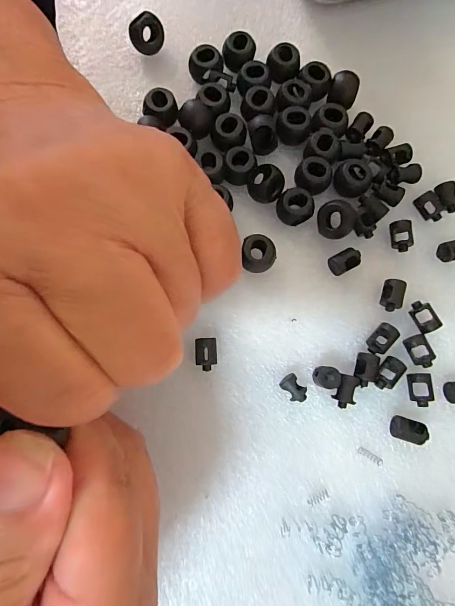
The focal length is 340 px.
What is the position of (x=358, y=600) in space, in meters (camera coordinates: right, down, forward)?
(0.054, 0.124, 0.144)

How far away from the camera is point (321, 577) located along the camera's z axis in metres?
0.15

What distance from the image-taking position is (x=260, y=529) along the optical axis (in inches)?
5.93

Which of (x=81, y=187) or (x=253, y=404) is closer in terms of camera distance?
(x=81, y=187)

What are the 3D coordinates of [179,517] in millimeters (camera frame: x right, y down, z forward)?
(-21, 93, 149)

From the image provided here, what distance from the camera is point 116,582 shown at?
83mm

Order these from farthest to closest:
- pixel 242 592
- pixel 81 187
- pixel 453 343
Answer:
1. pixel 453 343
2. pixel 242 592
3. pixel 81 187

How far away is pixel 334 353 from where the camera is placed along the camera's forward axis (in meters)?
0.17

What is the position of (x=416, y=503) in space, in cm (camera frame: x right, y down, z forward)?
(8.3, 8.8, 15.2)

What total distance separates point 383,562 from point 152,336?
0.15 metres

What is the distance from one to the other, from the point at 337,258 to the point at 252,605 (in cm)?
15.7

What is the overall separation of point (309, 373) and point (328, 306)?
0.03m

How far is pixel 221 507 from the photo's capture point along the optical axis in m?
0.15

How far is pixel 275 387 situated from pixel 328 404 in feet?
0.08

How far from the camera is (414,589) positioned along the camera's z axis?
14.5 cm

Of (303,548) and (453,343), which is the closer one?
(303,548)

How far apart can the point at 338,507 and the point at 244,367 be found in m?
0.07

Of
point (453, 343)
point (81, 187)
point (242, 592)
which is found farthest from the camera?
point (453, 343)

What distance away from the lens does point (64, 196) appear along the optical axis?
0.07 metres

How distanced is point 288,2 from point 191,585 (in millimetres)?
303

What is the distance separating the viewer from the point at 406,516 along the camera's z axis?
150 mm

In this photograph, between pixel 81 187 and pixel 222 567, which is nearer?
pixel 81 187

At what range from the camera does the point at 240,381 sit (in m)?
0.16
